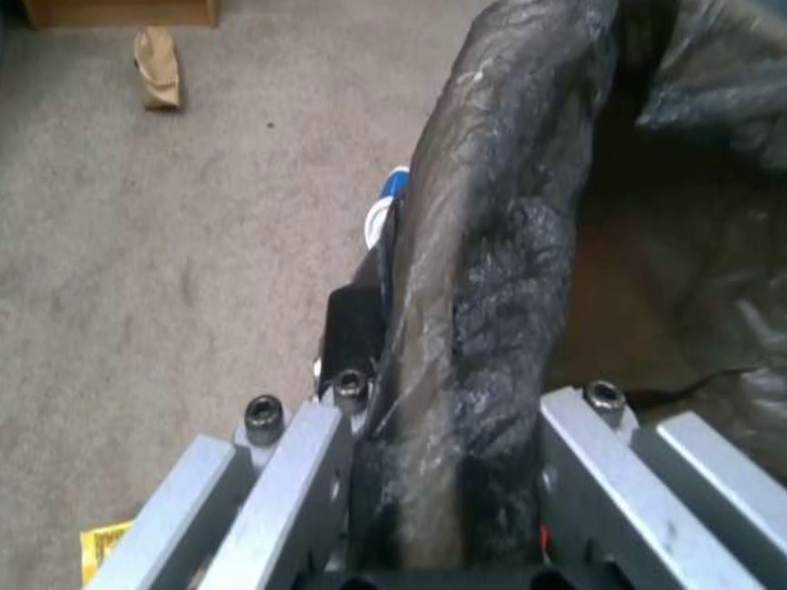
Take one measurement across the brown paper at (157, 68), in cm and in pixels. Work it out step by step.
True size ≈ 7.7 cm
Edge pixels: (138, 71), (177, 65)
Size in pixels = √((177 − 138)² + (71 − 65)²) = 39 px
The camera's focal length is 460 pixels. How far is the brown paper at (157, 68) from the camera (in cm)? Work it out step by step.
Depth = focal length × true size / size in pixels = 460 × 7.7 / 39 = 90.8 cm
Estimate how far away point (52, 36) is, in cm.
104.2
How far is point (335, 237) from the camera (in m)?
0.782
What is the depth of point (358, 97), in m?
1.032
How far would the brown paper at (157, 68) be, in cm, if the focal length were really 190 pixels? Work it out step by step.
Depth = focal length × true size / size in pixels = 190 × 7.7 / 39 = 37.5 cm
